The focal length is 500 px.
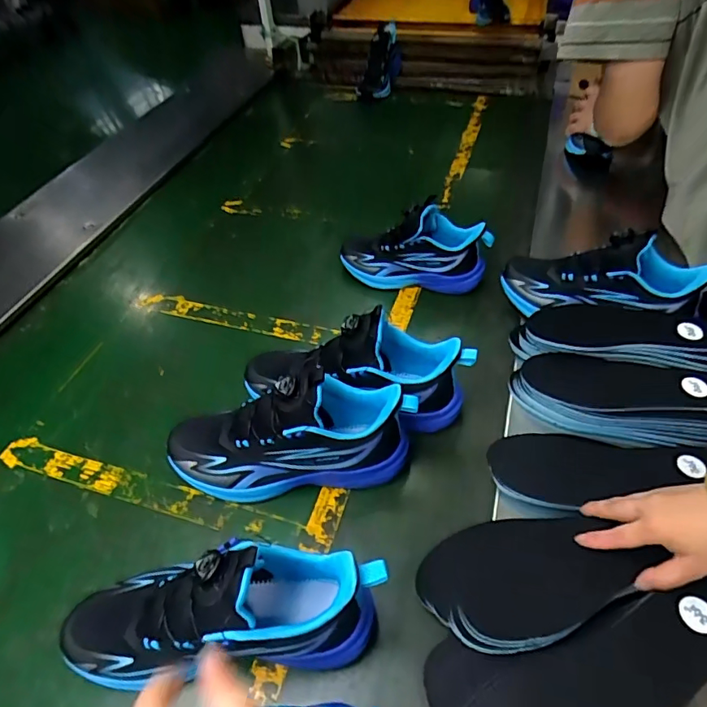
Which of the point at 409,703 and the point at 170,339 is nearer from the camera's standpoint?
the point at 409,703

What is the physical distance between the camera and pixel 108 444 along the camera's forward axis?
0.646 m

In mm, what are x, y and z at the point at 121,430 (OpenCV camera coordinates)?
(-310, 103, 663)

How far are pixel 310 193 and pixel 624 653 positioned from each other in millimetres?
1192

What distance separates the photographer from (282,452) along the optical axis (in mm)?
533

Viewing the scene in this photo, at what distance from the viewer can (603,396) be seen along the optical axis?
0.577m

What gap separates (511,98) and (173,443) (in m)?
1.199

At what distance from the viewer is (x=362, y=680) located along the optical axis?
1.495 ft

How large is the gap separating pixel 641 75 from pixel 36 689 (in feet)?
3.300

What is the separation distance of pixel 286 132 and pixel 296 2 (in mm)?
901

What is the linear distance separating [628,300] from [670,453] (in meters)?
0.198

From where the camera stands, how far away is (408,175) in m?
1.277

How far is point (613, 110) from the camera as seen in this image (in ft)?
2.407

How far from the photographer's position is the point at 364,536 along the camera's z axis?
21.46 inches

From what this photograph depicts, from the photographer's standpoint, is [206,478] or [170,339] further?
[170,339]

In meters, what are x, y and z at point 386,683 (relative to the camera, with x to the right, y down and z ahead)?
(0.030, 0.303, 0.455)

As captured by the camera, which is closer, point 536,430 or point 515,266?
point 536,430

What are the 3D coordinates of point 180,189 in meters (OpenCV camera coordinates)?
(-0.371, -0.350, 1.060)

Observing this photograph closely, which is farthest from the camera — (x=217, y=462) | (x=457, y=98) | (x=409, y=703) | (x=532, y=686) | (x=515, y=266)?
(x=457, y=98)

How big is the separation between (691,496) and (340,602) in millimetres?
295

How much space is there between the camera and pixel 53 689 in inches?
18.35

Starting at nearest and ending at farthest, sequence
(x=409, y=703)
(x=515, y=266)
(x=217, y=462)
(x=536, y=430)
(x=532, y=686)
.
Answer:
(x=532, y=686) < (x=409, y=703) < (x=217, y=462) < (x=536, y=430) < (x=515, y=266)

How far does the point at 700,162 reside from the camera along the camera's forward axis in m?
0.697
